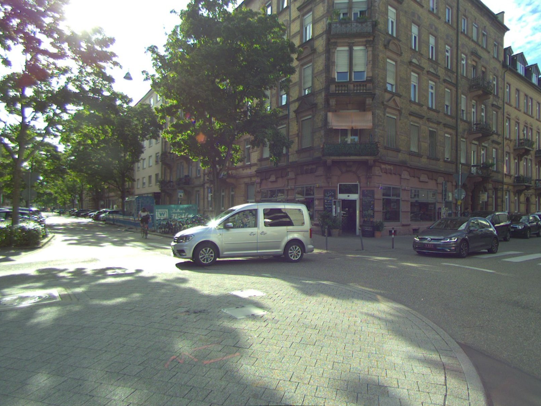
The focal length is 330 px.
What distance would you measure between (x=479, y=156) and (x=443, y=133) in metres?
7.35

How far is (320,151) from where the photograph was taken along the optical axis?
19692 millimetres

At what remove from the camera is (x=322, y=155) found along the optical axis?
19401mm

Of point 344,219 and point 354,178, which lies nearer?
point 354,178

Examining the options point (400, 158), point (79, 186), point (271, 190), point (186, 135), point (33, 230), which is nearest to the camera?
point (33, 230)

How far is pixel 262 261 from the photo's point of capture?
9798 millimetres

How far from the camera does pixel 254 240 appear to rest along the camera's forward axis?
9797 mm

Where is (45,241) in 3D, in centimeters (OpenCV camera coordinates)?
(-1060, 173, 1629)

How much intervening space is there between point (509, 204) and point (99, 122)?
36725 mm

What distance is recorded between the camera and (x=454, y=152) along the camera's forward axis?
1015 inches

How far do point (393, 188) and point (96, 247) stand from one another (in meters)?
17.3

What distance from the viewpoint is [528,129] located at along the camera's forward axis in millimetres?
36459

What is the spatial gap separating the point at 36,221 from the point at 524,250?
2269 cm

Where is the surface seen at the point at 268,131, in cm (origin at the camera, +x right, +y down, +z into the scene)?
(-9, -349, 1695)

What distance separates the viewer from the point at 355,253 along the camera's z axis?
1159 cm

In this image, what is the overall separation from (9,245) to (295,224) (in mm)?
11745

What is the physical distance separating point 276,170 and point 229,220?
1510 centimetres

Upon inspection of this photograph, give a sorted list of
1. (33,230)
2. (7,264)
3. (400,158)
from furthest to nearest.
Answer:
(400,158) → (33,230) → (7,264)

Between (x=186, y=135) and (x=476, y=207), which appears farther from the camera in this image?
(x=476, y=207)

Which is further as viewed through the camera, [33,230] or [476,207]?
[476,207]

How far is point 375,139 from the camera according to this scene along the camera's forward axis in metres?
19.1

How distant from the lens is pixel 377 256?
10677 mm

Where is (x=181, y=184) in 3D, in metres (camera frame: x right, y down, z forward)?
(-10.32, -2.03, 39.25)
